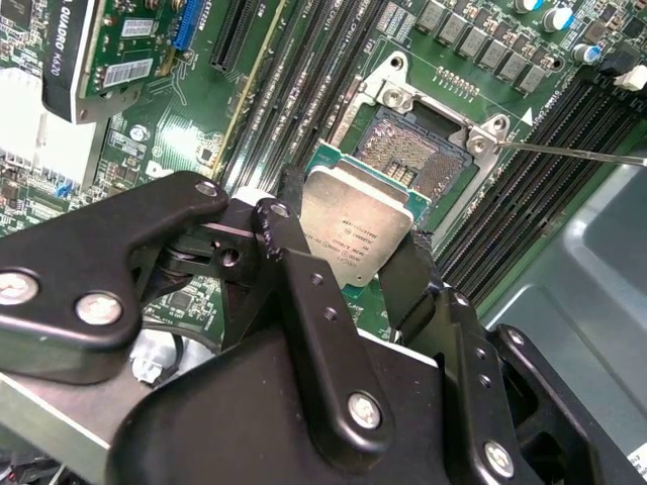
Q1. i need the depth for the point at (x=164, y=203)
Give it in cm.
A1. 9.1 centimeters

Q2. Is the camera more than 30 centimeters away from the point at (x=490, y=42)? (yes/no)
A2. no

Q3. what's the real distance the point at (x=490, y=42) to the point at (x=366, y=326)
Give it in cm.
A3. 16.2 centimeters

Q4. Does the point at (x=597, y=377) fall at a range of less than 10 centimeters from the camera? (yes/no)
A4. no

